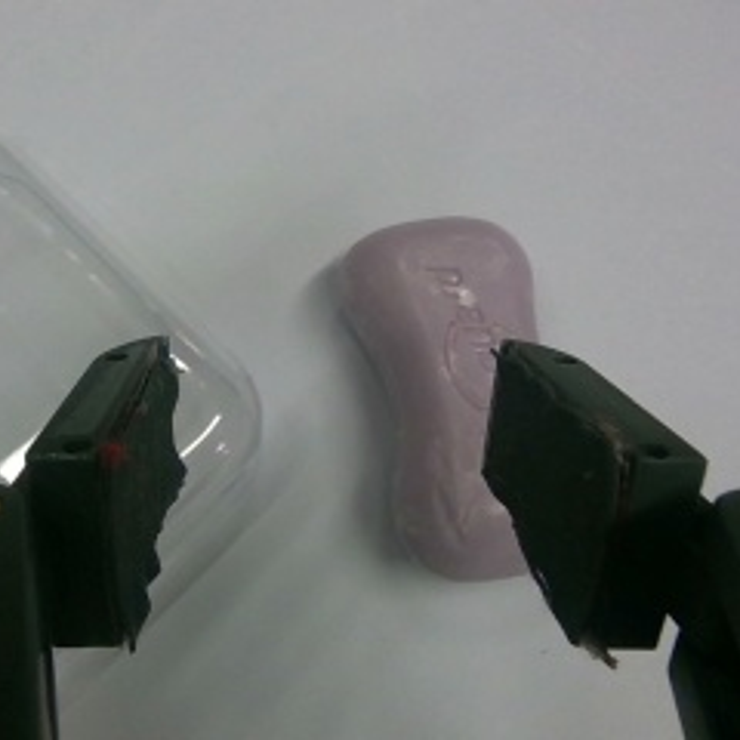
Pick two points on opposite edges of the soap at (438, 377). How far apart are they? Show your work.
Physical size ≈ 8.8 cm
Edges: (423, 220), (459, 579)
Apparent size = √((459 - 423)² + (579 - 220)²) = 361 px
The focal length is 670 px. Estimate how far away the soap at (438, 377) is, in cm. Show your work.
Distance from the camera = focal length · physical size / apparent size = 670 · 8.8 / 361 = 16.3 cm
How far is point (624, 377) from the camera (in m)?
0.19
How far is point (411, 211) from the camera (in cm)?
20.7
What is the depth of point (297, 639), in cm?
16.1
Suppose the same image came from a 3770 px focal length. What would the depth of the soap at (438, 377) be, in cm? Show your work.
Distance from the camera = focal length · physical size / apparent size = 3770 · 8.8 / 361 = 91.9 cm
